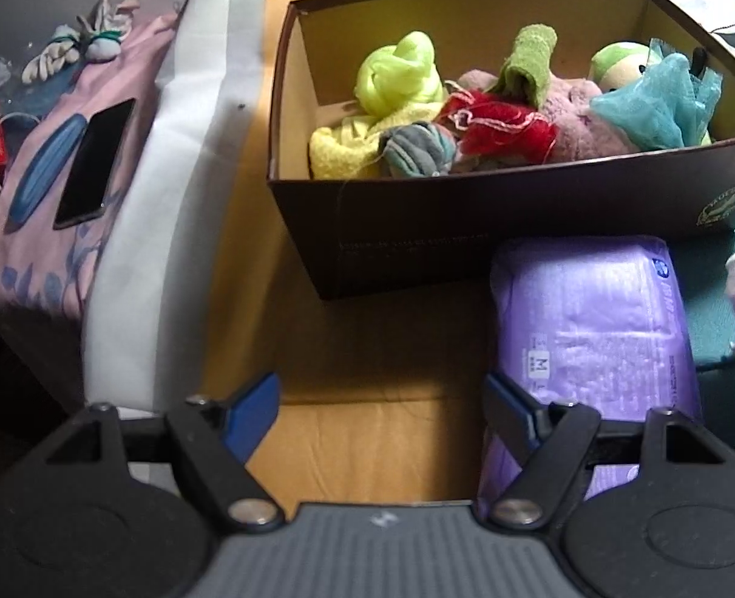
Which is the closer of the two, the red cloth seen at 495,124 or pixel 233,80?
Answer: That's the red cloth seen at 495,124.
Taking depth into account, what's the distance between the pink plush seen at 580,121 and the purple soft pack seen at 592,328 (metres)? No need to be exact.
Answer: Roughly 0.14m.
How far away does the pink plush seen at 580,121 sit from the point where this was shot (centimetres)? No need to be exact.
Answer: Approximately 25cm.
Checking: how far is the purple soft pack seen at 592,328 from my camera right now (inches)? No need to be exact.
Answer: The purple soft pack seen at 592,328 sits about 7in away.
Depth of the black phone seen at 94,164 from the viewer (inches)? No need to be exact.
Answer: Estimated at 16in.
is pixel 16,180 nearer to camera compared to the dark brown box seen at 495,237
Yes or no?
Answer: no
